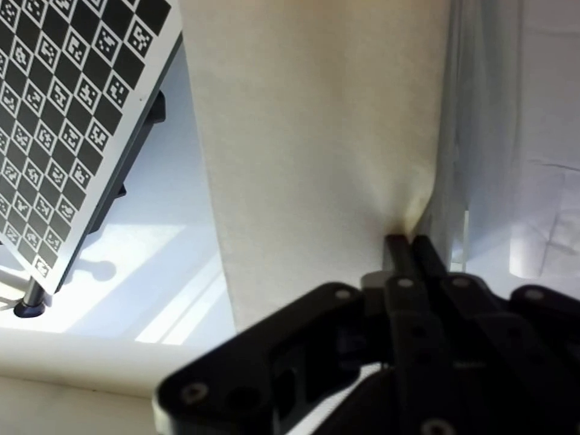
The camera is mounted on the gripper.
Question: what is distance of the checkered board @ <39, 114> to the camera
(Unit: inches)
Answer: 13.3 in.

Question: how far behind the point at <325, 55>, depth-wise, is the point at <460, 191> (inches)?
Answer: 7.3 in.

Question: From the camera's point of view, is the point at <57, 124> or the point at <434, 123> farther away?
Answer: The point at <57, 124>.

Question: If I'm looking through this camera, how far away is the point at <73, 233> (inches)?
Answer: 14.4 in.

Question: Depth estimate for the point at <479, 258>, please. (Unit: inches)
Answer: 14.0 in.

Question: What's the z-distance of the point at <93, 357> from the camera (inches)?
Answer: 24.1 in.

